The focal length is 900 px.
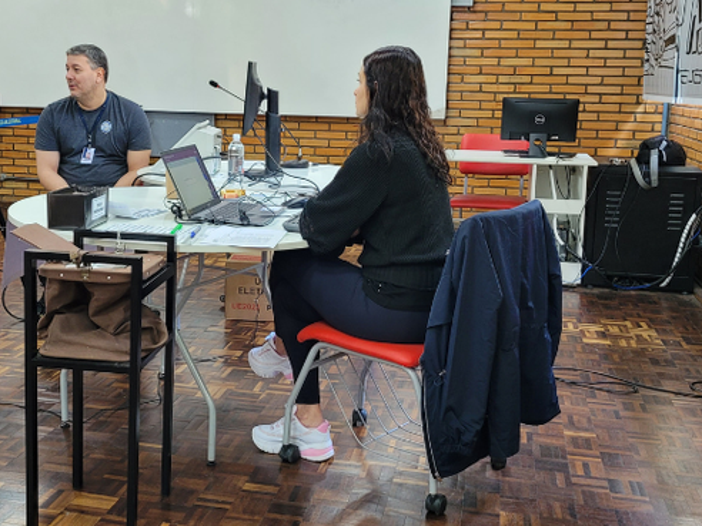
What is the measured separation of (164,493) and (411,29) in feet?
15.8

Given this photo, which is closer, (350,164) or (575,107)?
(350,164)

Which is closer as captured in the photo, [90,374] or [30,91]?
[90,374]

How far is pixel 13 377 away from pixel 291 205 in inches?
49.4

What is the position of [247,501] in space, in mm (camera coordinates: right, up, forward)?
(-279, -642, 2419)

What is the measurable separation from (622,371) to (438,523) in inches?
63.3

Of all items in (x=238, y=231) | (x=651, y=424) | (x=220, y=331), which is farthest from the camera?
(x=220, y=331)

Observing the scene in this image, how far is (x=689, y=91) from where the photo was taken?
189 inches

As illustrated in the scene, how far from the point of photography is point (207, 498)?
2426mm

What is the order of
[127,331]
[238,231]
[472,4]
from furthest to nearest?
[472,4], [238,231], [127,331]

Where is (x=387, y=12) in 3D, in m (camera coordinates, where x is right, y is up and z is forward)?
(0.26, 1.82, 6.54)

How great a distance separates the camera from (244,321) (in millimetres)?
4234

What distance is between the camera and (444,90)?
21.6 feet

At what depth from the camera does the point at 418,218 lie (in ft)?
8.04

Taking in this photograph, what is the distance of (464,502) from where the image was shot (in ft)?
8.14

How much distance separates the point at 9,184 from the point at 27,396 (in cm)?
567

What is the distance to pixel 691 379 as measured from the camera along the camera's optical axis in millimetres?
3594

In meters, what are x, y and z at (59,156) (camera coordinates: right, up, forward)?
(-1.27, 0.47, 3.90)

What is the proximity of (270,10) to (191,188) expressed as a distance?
13.3ft

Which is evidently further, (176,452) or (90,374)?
(90,374)

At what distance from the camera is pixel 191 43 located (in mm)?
6747

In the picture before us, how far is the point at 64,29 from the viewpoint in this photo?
6888mm

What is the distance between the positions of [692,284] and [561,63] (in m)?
2.17
